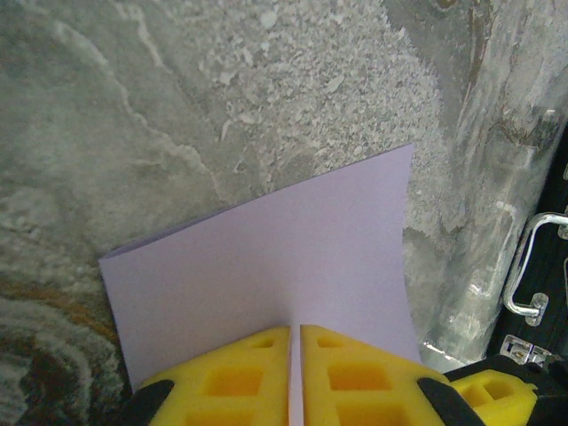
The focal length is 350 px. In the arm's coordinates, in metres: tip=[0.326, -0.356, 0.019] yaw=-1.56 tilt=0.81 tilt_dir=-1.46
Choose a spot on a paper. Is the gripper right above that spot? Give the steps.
Paper: pixel (308, 253)
Where the gripper would land: (286, 340)
Gap right in the picture ~ 0.006 m
Gap up in the picture ~ 0.025 m
Picture right, in the arm's axes = (cos(yaw), sin(yaw)) = (cos(-1.56), sin(-1.56)) = (0.011, -1.000)
Picture up, in the arm's axes = (-sin(yaw), cos(yaw)) = (1.000, 0.011)
Move = gap right * picture right + gap up * picture up = 0.006 * (0.011, -1.000) + 0.025 * (1.000, 0.011) = (0.025, -0.006) m
New position = tip + move = (0.326, -0.356) + (0.025, -0.006) = (0.351, -0.362) m
Distance to move = sqrt(0.025**2 + (-0.006)**2) = 0.026 m
Lined up (within 0.02 m)? 0.026 >= 0.02, so no
